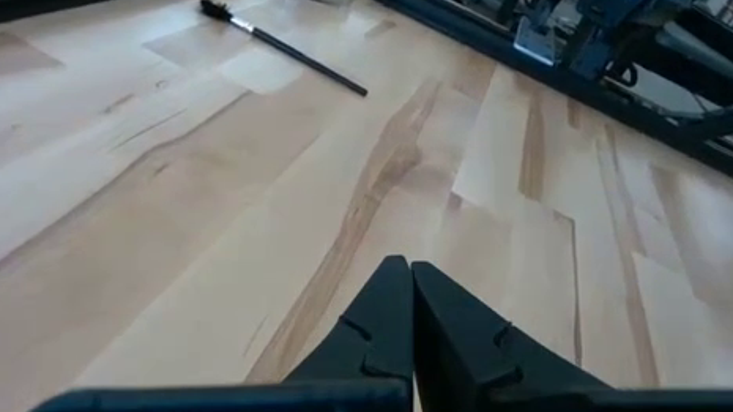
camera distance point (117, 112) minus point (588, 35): -28.7cm
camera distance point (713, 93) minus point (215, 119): 52.9cm
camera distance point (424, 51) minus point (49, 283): 33.4cm
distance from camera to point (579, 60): 56.3cm
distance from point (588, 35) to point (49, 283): 55.7cm
